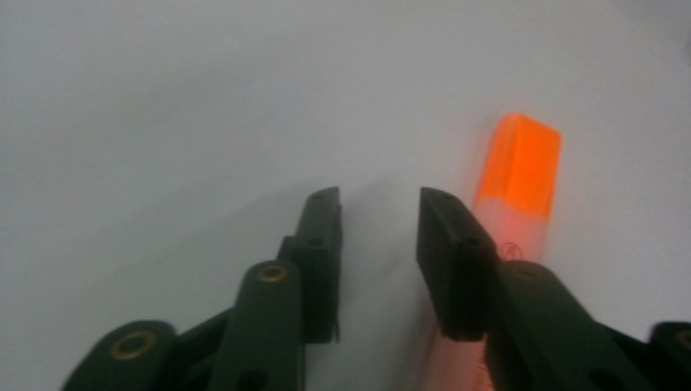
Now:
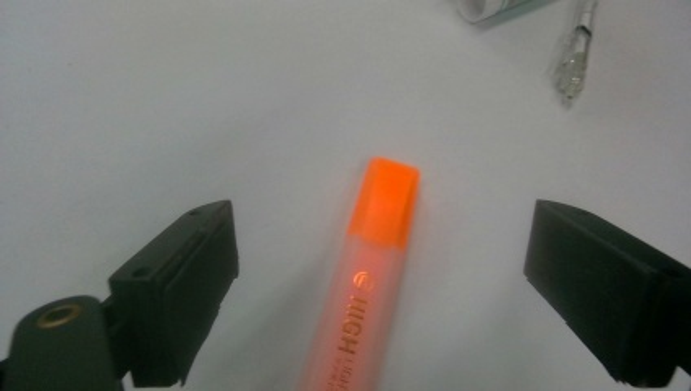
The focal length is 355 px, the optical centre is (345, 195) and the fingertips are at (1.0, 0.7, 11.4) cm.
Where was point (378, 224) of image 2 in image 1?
[523, 190]
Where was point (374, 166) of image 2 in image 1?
[513, 125]
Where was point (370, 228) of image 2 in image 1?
[515, 195]
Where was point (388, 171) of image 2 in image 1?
[531, 132]
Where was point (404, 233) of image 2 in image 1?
[549, 205]
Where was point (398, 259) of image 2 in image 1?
[544, 234]
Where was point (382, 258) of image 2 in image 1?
[528, 229]
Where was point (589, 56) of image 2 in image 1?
out of view
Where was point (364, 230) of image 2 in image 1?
[507, 196]
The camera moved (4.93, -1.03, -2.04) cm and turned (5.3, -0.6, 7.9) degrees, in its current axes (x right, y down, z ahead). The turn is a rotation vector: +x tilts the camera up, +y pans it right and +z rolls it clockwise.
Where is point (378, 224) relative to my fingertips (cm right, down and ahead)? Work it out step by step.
Same point in image 1: (523, 190)
Lens distortion: small
Corrected for the turn = (523, 190) rotated by (-5.3, 0.6, -7.9) degrees = (527, 198)
Parallax in x = 527 − 378 = 149 px
Pixels from centre = 527 − 345 = 182 px
Depth = (focal length × move right − pixels from centre × move ahead) / parallax = (355 × 4.93 − 182 × (-2.04)) / 149 = (1750.15 − (-371.28)) / 149 = 2121.43 / 149 = 14.2 cm
Right of the camera = (x − centre x) × depth / focal length = (378 − 345) × 14.2 / 355 = 1.3 cm
Down from the camera = (y − centre y) × depth / focal length = (224 − 195) × 14.2 / 355 = 1.2 cm
Offset = (right, down, depth) − fingertips = (1.3, 1.2, 14.2) − (1.0, 0.7, 11.4) = (0.3, 0.5, 2.8) cm
Between the fingers? no
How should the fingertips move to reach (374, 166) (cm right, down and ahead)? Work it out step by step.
Same point in image 1: (513, 125)
Lens distortion: small
Corrected for the turn = (513, 125) rotated by (-5.3, 0.6, -7.9) degrees = (506, 136)
Parallax in x = 506 − 374 = 132 px
Pixels from centre = 506 − 345 = 161 px
Depth = (focal length × move right − pixels from centre × move ahead) / parallax = (355 × 4.93 − 161 × (-2.04)) / 132 = (1750.15 − (-328.44)) / 132 = 2078.59 / 132 = 15.7 cm
Right of the camera = (x − centre x) × depth / focal length = (374 − 345) × 15.7 / 355 = 1.3 cm
Down from the camera = (y − centre y) × depth / focal length = (166 − 195) × 15.7 / 355 = -1.3 cm
Offset = (right, down, depth) − fingertips = (1.3, -1.3, 15.7) − (1.0, 0.7, 11.4) = (0.3, -2.0, 4.3) cm
Between the fingers? no
